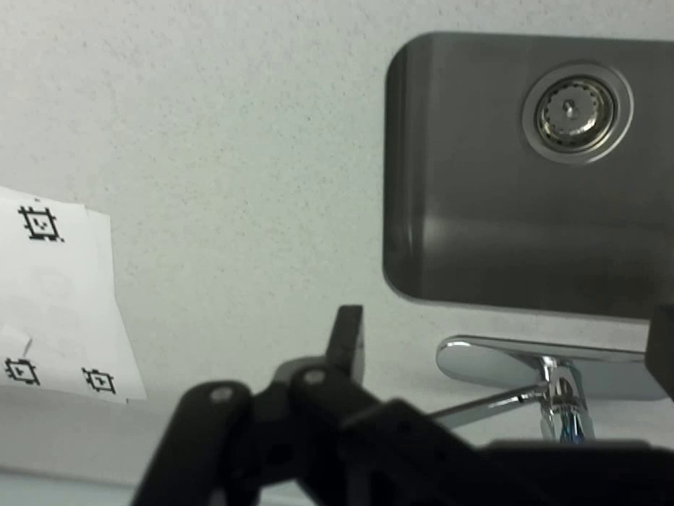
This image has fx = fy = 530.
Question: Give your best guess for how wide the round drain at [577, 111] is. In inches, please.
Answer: Approximately 4.6 in.

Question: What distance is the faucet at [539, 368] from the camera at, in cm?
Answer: 55.4 cm or so.

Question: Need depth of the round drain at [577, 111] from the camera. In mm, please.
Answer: Roughly 587 mm.

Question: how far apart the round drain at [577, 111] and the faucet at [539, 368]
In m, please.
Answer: roughly 0.284 m

